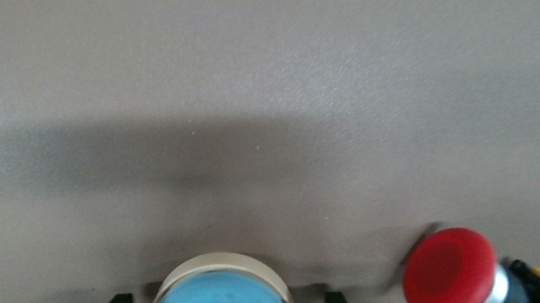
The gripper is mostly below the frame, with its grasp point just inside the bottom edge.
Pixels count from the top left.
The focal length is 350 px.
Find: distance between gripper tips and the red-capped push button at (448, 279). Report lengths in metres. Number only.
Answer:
0.093
